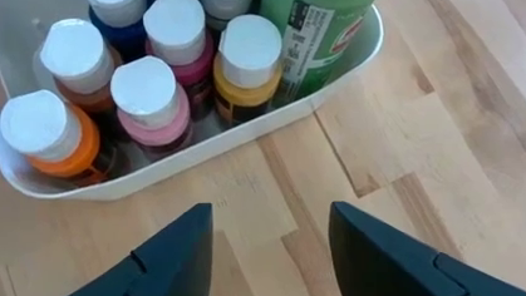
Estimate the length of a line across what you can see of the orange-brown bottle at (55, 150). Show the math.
Physical span ≈ 3.1 cm
Opposite edges: (38, 169), (86, 116)
Span in pixels = sqrt((86 - 38)^2 + (169 - 116)^2) = 72 px
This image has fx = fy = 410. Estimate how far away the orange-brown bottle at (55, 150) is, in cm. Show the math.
Distance from the camera = focal length * physical span / span in pixels = 410 * 3.1 / 72 = 17.7 cm
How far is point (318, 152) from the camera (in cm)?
27.3
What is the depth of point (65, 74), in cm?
17.0
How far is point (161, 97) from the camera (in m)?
0.169
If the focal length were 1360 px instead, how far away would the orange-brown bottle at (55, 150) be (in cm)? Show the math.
Distance from the camera = focal length * physical span / span in pixels = 1360 * 3.1 / 72 = 58.6 cm
